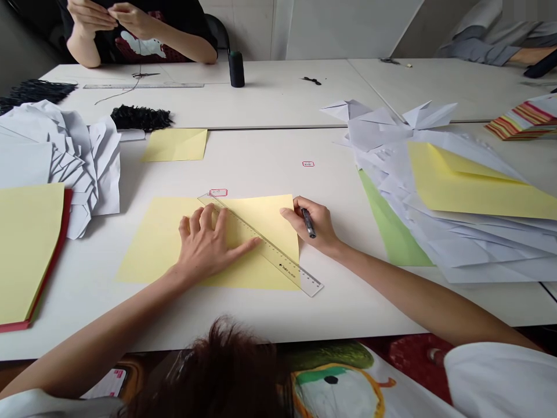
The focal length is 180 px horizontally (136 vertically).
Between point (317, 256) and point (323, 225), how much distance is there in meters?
0.083

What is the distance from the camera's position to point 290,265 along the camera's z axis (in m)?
0.314

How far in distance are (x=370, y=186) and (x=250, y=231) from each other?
293 mm

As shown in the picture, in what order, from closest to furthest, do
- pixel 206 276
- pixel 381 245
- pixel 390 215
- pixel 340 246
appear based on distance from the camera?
pixel 206 276 → pixel 340 246 → pixel 381 245 → pixel 390 215

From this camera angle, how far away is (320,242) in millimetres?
292

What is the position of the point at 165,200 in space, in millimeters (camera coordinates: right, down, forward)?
(-235, -24, 356)

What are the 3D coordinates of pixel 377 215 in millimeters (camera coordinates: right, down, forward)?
(196, 17, 394)

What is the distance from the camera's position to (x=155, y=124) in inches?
17.80

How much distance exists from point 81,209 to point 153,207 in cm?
13.0

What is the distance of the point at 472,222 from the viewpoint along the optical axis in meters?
0.371

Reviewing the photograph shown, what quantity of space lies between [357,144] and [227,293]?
1.756 ft

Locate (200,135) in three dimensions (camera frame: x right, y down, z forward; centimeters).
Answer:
(-20.8, -25.8, 46.4)

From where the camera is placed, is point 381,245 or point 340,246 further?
point 381,245

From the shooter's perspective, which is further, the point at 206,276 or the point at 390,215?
the point at 390,215

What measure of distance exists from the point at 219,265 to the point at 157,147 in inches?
16.38

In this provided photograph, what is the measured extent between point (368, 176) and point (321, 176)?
0.104m

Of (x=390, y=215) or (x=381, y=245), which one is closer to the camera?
(x=381, y=245)

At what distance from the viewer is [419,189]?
1.335 feet

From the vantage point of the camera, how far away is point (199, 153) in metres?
0.434

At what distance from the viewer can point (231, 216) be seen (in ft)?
1.146

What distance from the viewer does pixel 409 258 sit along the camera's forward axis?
1.153ft

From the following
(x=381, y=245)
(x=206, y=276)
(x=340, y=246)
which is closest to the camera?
(x=206, y=276)

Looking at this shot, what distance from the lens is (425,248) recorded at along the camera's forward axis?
1.149 feet
